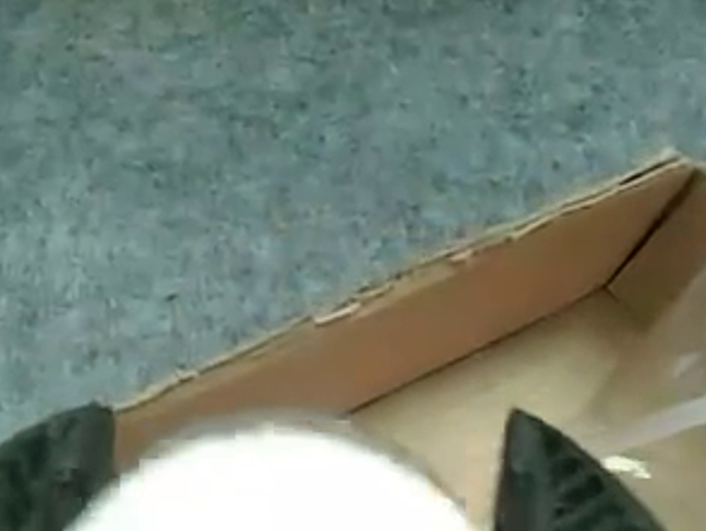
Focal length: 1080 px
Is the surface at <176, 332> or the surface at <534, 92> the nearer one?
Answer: Going with the surface at <176, 332>.
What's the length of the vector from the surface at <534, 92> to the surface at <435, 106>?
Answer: roughly 0.8 inches
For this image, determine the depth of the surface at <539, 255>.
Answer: It's about 7.1 inches away.
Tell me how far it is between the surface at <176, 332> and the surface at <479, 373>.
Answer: roughly 2.2 inches
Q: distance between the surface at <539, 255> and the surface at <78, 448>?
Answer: About 3.8 inches apart.
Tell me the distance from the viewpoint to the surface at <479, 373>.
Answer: Close to 8.0 inches.
